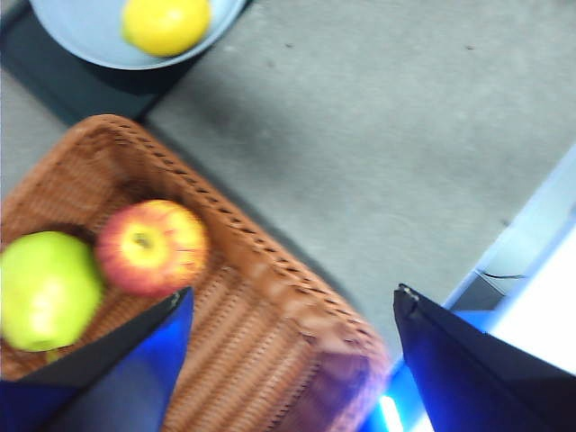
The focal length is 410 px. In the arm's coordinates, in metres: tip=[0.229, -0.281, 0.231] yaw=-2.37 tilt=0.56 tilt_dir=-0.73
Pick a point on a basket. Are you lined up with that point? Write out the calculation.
Basket: pixel (271, 298)
Where the gripper would land: (305, 298)
Error right in the image ≈ -0.028 m
Error up in the image ≈ 0.001 m
Image right, in the arm's axes = (cos(yaw), sin(yaw)) = (cos(-2.37), sin(-2.37)) = (-0.717, -0.697)
Image up, in the arm's axes = (-sin(yaw), cos(yaw)) = (0.697, -0.717)
Move = error right · image right + error up · image up = -0.028 · (-0.717, -0.697) + 0.001 · (0.697, -0.717) = (0.021, 0.019) m
Goal = tip + move = (0.229, -0.281) + (0.021, 0.019) = (0.250, -0.262) m
Distance to move = √(0.021² + 0.019²) = 0.028 m
Lined up (within 0.02 m)? 0.028 ≥ 0.02, so no
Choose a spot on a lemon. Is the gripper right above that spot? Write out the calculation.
Lemon: pixel (166, 22)
Where the gripper would land: (305, 298)
Error right in the image ≈ -0.111 m
Error up in the image ≈ 0.222 m
Image right, in the arm's axes = (cos(yaw), sin(yaw)) = (cos(-2.37), sin(-2.37)) = (-0.717, -0.697)
Image up, in the arm's axes = (-sin(yaw), cos(yaw)) = (0.697, -0.717)
Move = error right · image right + error up · image up = -0.111 · (-0.717, -0.697) + 0.222 · (0.697, -0.717) = (0.234, -0.082) m
Goal = tip + move = (0.229, -0.281) + (0.234, -0.082) = (0.463, -0.363) m
Distance to move = √(0.234² + (-0.082)²) = 0.248 m
Lined up (within 0.02 m)? 0.248 ≥ 0.02, so no
